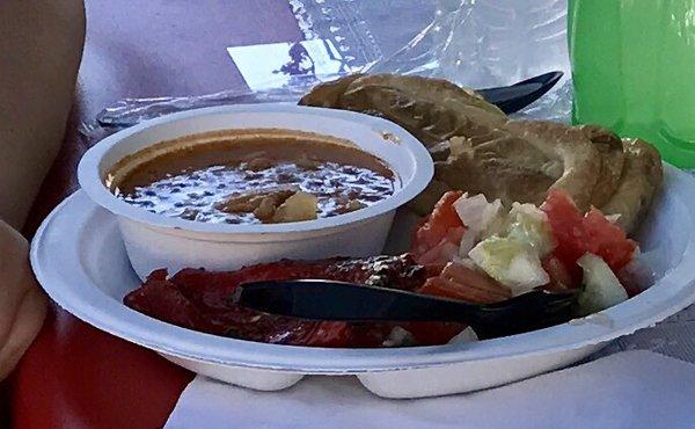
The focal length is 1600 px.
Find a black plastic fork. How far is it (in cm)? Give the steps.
Location: (405, 304)
Edge pixels: (232, 297), (569, 314)
Size in pixels = √((569 − 232)² + (314 − 297)²) = 337 px
Physical size ≈ 10.1 cm
Distance = focal length × physical size / size in pixels = 1600 × 10.1 / 337 = 48.0 cm
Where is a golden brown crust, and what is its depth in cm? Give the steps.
Location: (505, 147)
Edge pixels: (314, 88), (655, 193)
Size in pixels = √((655 − 314)² + (193 − 88)²) = 357 px
Physical size ≈ 13.3 cm
Distance = focal length × physical size / size in pixels = 1600 × 13.3 / 357 = 59.6 cm
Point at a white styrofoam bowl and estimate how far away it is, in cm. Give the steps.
Location: (255, 240)
Edge pixels: (95, 202), (432, 174)
Size in pixels = √((432 − 95)² + (202 − 174)²) = 338 px
Physical size ≈ 11.6 cm
Distance = focal length × physical size / size in pixels = 1600 × 11.6 / 338 = 54.9 cm
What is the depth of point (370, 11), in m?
0.880
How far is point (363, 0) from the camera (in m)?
0.899
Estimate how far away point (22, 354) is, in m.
0.535
